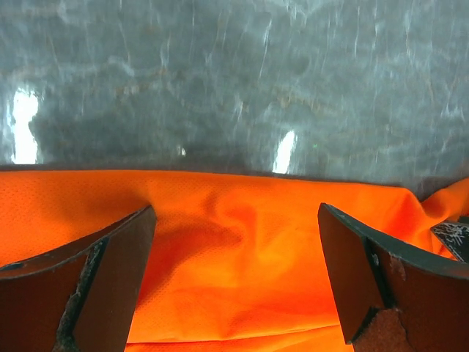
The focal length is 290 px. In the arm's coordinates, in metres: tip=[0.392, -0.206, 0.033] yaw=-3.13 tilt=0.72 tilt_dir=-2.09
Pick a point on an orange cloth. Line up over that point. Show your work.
Orange cloth: pixel (237, 281)
Spot straight below the gripper: (228, 206)
Offset right in the image ≈ 0.006 m
Offset up in the image ≈ -0.052 m
Image right, in the arm's axes = (cos(yaw), sin(yaw)) = (cos(-3.13), sin(-3.13)) = (-1.000, -0.012)
Image up, in the arm's axes = (-sin(yaw), cos(yaw)) = (0.012, -1.000)
Move = offset right * image right + offset up * image up = 0.006 * (-1.000, -0.012) + (-0.052) * (0.012, -1.000) = (-0.007, 0.052) m
Target = tip + move = (0.392, -0.206) + (-0.007, 0.052) = (0.385, -0.154) m
Length of the move = sqrt((-0.007)^2 + 0.052^2) = 0.052 m
Already lined up (within 0.02 m)? 0.052 >= 0.02, so no
